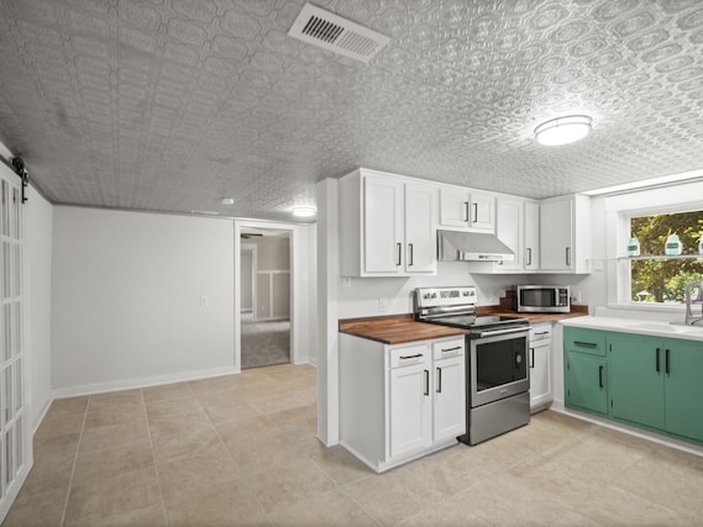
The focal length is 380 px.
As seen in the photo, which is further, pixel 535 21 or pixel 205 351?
pixel 205 351

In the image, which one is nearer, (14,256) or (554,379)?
(14,256)

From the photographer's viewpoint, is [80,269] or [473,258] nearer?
[473,258]

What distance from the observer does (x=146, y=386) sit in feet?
15.8

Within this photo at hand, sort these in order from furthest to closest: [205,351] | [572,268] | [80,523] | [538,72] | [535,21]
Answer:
[205,351]
[572,268]
[80,523]
[538,72]
[535,21]

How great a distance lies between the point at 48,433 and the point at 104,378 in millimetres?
1248

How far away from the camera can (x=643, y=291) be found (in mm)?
3881

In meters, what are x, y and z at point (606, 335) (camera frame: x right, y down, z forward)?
(2.35, 0.66, 3.41)

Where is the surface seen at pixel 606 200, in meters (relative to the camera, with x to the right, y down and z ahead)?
(2.81, -0.69, 4.08)

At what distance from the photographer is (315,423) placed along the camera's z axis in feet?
11.8

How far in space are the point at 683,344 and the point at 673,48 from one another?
8.31ft

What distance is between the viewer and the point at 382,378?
2.70 m

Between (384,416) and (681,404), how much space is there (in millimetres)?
2405

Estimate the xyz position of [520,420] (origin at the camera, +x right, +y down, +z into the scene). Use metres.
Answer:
(1.54, 1.42, 3.38)

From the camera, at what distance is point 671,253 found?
3.47 metres

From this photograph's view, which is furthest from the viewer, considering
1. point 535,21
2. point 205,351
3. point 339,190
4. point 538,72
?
point 205,351

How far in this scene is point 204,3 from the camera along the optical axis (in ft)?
3.87

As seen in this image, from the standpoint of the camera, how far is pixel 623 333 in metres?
3.28

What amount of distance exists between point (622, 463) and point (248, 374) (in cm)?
432

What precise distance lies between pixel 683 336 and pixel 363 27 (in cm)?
333

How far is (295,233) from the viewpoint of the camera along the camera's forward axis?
5952 mm

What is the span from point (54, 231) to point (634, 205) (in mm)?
6367

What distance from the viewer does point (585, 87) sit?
1.71m
